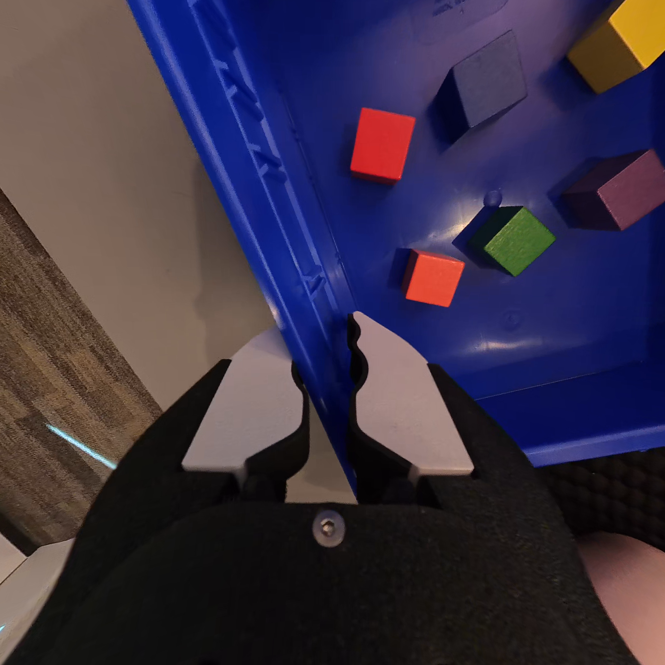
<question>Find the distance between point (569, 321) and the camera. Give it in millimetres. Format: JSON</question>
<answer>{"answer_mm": 177}</answer>
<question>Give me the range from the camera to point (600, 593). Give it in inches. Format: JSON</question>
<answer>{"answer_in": 7.3}</answer>
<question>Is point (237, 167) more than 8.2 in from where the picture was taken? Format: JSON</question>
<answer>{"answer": false}</answer>
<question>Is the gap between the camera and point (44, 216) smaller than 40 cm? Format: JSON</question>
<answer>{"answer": true}</answer>
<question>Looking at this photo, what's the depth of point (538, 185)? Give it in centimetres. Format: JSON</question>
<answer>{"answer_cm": 15.2}</answer>
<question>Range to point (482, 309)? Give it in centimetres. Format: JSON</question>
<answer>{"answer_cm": 18.1}</answer>
